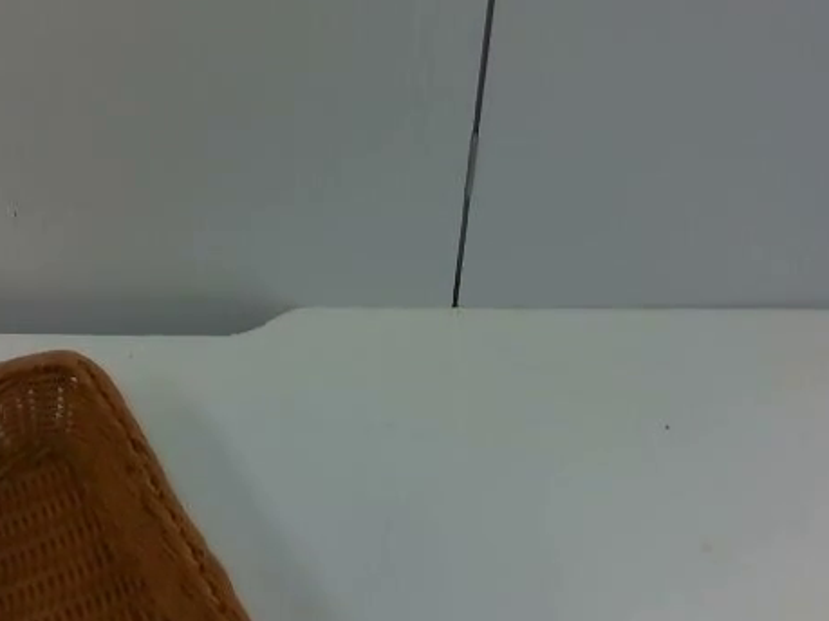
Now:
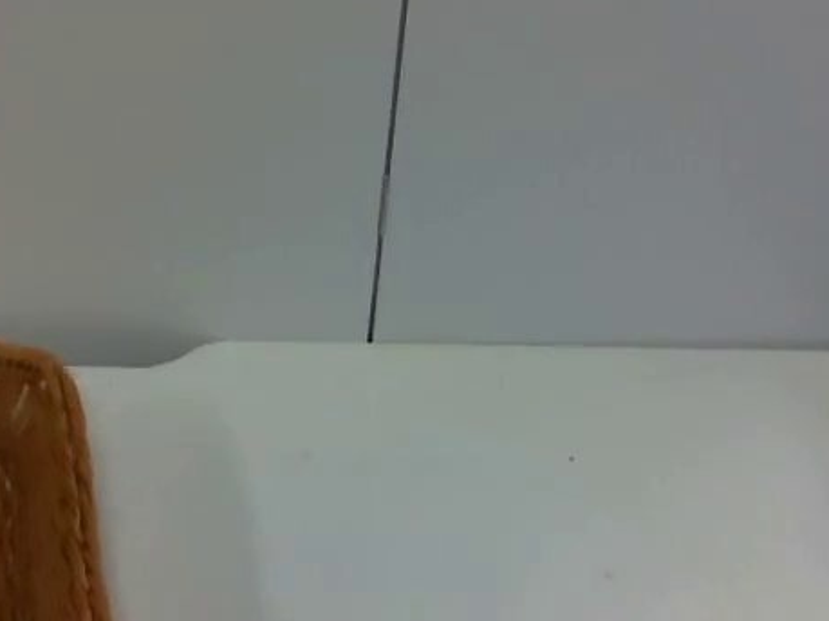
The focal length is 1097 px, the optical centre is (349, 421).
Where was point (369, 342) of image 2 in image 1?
[454, 306]
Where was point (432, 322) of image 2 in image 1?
[518, 286]
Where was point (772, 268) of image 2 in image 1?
out of view
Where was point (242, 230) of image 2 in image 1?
[322, 197]
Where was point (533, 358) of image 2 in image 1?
[625, 321]
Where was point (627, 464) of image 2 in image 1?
[728, 432]
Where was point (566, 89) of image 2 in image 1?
[662, 37]
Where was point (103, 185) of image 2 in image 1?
[180, 156]
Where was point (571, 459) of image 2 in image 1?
[668, 427]
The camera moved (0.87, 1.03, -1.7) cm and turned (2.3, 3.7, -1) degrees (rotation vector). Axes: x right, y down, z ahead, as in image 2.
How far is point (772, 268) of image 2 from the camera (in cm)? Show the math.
In image 1: out of view, so can't triangulate
Depth ≈ 76.1 cm
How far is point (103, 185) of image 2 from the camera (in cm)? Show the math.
In image 1: (180, 156)
Lens distortion: small
Without the rotation = (180, 156) rotated by (-2.3, -3.7, 1) degrees = (113, 196)
Parallax in y = 196 - 185 = 11 px
Pixels from centre = 196 - 421 = -225 px
Depth = (focal length × move down - pixels from centre × move ahead) / parallax = (1097 × 1.03 - (-225) × (-1.7)) / 11 = (1129.91 - 382.5) / 11 = 747.41 / 11 = 67.9 cm
